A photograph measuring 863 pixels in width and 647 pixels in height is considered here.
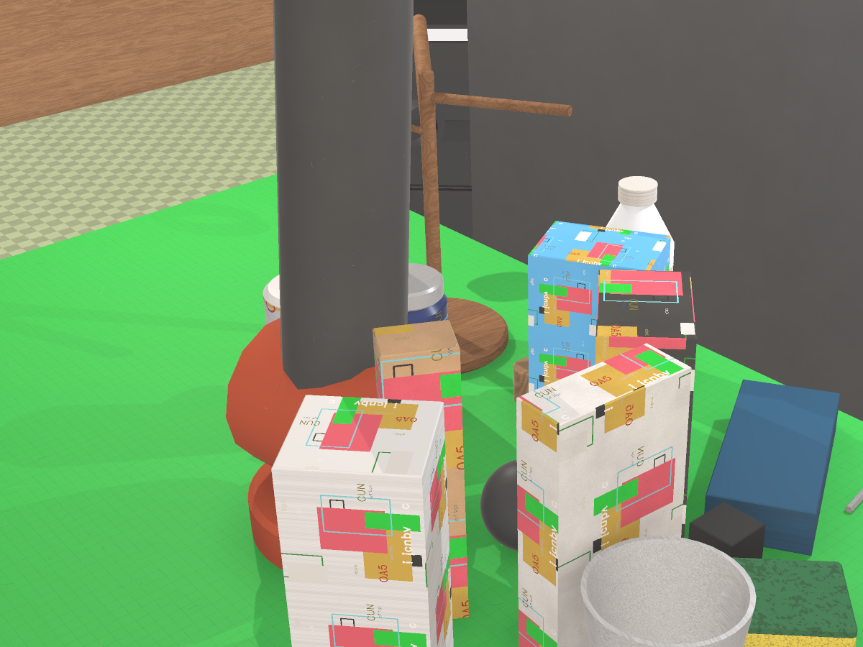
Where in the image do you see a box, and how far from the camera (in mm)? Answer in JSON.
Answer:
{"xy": [595, 479], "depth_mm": 718}

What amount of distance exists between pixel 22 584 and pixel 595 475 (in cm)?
40.9

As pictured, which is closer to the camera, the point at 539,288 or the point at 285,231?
the point at 285,231

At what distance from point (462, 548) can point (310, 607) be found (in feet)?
0.472

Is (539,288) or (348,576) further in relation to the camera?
(539,288)

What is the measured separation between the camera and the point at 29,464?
1.013m

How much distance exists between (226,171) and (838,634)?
3006 millimetres

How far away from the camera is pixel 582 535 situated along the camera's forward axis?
2.395 ft

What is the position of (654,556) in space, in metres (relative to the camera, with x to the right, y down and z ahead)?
(0.125, 0.130, 0.745)

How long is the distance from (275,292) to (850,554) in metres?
0.441

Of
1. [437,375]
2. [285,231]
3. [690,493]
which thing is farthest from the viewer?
[690,493]

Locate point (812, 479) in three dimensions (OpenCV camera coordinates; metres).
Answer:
(0.257, 0.105, 0.896)

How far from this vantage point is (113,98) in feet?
13.728

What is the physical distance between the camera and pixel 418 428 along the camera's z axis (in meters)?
0.682

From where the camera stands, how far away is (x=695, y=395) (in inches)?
41.87

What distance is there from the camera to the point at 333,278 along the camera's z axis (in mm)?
806

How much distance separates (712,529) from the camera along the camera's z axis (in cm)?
85.3

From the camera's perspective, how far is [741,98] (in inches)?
52.68
